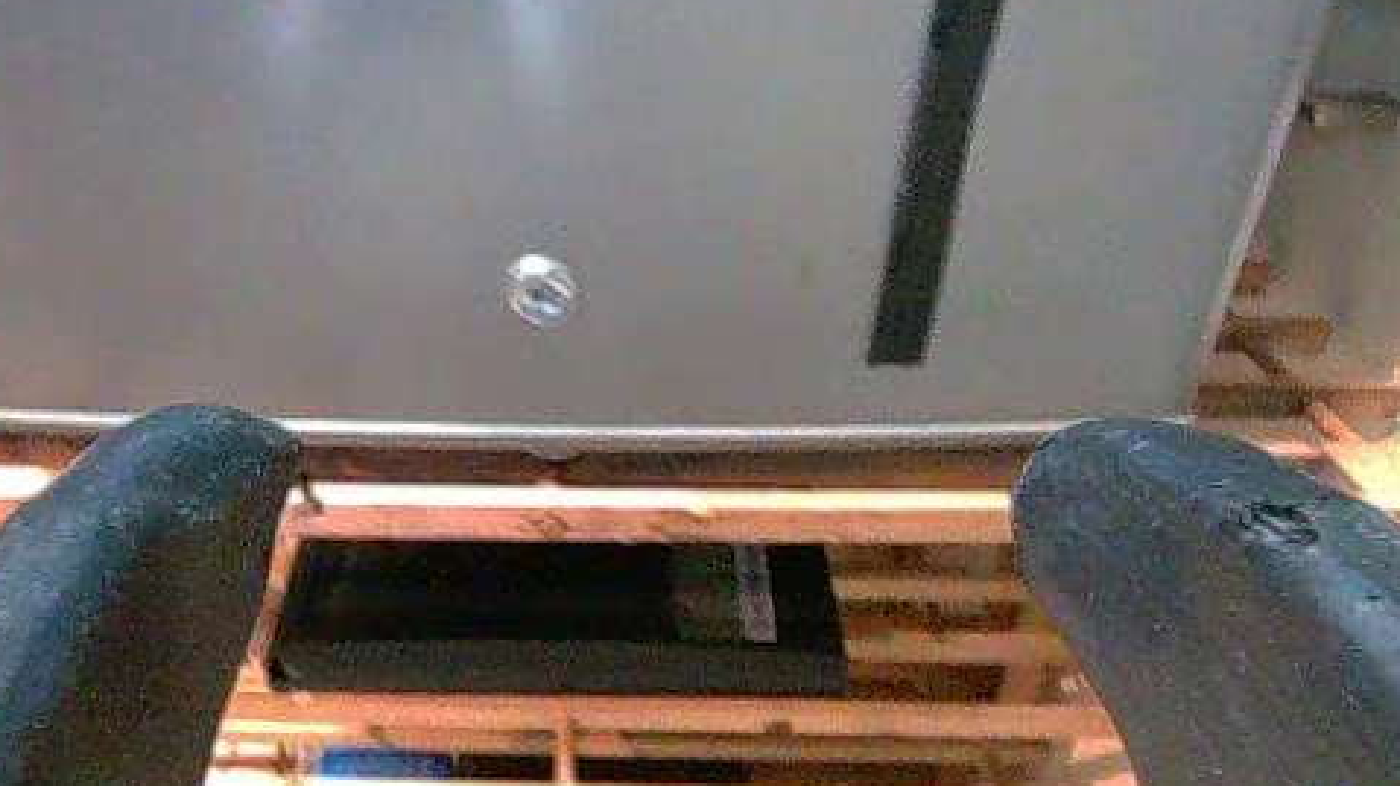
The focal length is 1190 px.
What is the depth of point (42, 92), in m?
0.304
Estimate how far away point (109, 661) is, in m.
0.068
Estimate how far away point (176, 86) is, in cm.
30.2
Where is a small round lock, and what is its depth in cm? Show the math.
Position in the image: (542, 284)
Edges: (506, 274), (572, 307)
Size in the image = sqrt((572 - 506)^2 + (307 - 274)^2) = 74 px
Real size ≈ 2.0 cm
Depth = focal length * real size / size in the image = 1190 * 2.0 / 74 = 32.2 cm
